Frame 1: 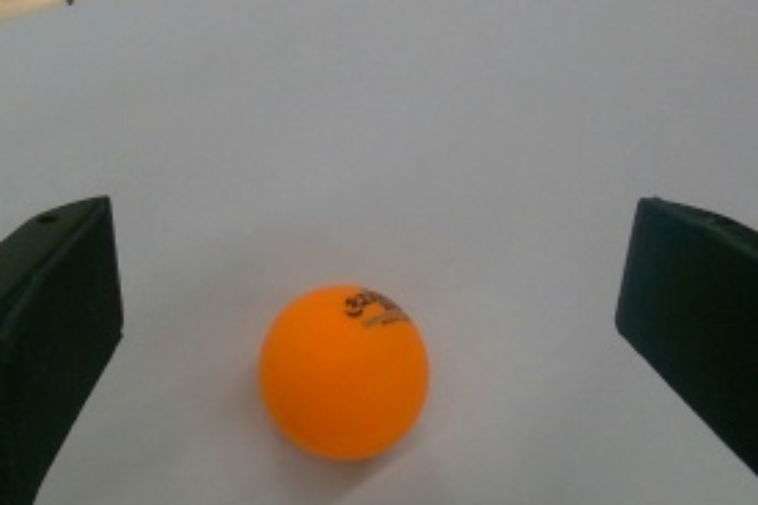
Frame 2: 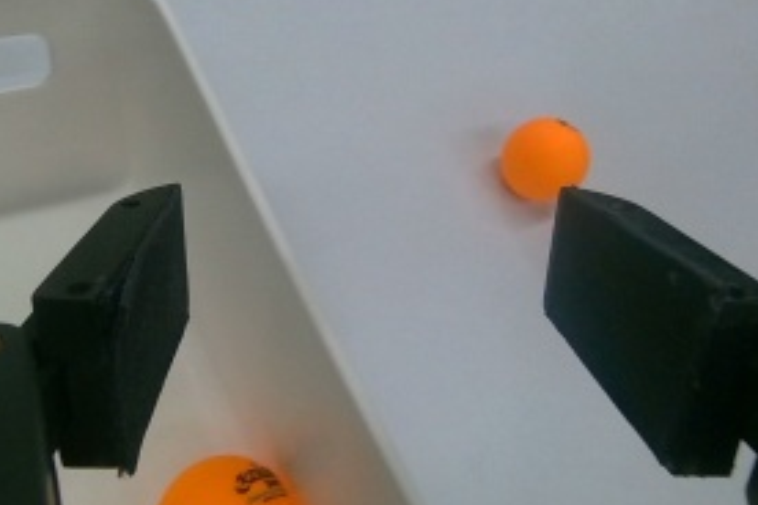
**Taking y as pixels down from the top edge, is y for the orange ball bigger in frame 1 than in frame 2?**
yes

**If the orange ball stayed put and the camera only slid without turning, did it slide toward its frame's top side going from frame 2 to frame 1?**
yes

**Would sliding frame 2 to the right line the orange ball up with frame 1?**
no

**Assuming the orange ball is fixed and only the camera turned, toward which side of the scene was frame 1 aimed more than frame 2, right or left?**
right

